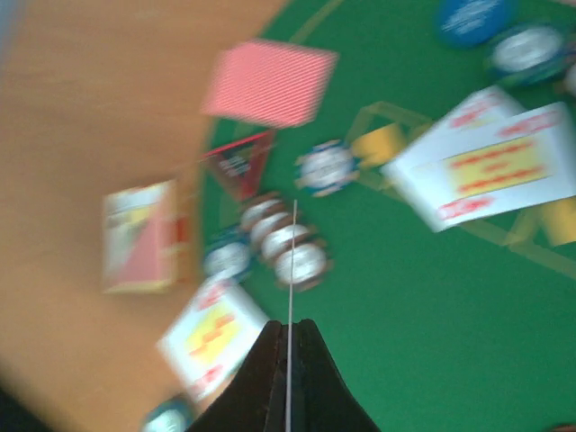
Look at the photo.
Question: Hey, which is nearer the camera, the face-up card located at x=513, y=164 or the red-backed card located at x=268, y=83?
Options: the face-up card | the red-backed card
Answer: the face-up card

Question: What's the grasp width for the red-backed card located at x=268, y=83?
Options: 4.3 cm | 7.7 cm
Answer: 7.7 cm

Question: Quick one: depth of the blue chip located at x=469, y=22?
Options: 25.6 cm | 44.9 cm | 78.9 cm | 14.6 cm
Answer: 25.6 cm

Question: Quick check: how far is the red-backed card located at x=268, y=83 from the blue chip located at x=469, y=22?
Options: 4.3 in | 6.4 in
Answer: 6.4 in

